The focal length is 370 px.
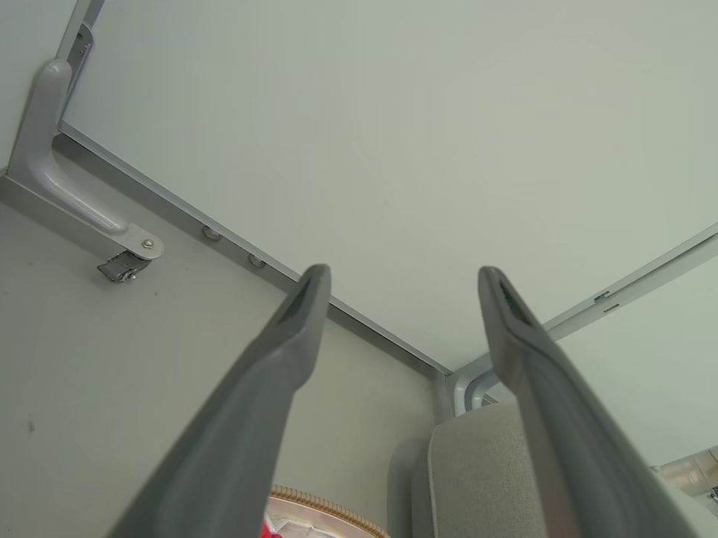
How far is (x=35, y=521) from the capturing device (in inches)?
14.95

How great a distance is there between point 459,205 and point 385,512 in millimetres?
566

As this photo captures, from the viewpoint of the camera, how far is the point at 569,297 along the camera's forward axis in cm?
74.4

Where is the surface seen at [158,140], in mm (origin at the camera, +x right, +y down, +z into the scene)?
(-309, -201, 580)

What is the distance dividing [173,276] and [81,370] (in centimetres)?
20.8

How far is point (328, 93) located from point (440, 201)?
249 millimetres

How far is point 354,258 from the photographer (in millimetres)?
706

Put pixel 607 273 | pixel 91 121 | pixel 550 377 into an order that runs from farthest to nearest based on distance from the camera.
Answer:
pixel 607 273, pixel 91 121, pixel 550 377

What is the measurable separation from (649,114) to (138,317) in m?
0.831

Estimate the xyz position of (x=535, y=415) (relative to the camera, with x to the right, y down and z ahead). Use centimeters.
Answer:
(3.3, 2.8, 6.6)

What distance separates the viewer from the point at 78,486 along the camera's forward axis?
0.419 meters

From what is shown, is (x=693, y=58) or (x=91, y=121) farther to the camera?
(x=91, y=121)

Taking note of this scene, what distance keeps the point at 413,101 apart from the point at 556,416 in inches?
20.84

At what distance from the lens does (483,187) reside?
0.594 metres

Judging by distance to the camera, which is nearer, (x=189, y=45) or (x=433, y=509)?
(x=189, y=45)

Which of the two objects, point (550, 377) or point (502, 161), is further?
point (502, 161)

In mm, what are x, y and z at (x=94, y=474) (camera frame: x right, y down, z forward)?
(-302, 235, 435)

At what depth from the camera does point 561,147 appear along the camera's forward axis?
21.17 inches

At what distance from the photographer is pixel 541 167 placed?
22.12 inches

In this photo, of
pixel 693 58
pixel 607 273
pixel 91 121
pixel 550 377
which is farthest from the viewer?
pixel 607 273

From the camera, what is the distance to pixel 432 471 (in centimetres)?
62.1

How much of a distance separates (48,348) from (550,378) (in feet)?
1.940

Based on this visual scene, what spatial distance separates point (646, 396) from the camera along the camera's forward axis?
962mm
